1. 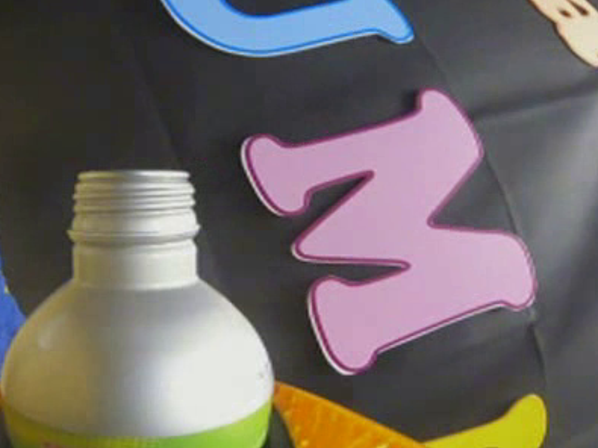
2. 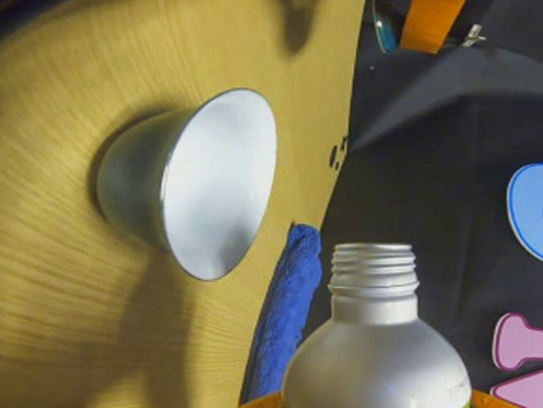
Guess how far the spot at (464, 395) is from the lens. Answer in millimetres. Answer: It's roughly 77 millimetres from the lens.
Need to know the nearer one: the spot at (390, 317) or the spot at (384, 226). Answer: The spot at (390, 317) is nearer.
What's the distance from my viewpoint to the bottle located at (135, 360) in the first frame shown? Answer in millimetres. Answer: Maybe 91 millimetres.
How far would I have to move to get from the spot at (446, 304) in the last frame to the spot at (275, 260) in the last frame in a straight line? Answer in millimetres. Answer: approx 289 millimetres
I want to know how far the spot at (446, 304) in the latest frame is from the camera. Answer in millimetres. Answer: 441 millimetres.
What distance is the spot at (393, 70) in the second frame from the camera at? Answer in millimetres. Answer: The spot at (393, 70) in the second frame sits about 606 millimetres away.
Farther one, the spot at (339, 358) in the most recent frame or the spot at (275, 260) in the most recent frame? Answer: The spot at (275, 260) in the most recent frame is the farther one.
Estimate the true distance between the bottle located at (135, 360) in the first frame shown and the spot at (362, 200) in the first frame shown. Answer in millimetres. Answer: Roughly 472 millimetres in a straight line.
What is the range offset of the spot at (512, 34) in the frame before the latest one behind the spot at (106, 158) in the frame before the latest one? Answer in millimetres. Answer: It's 129 millimetres farther away.
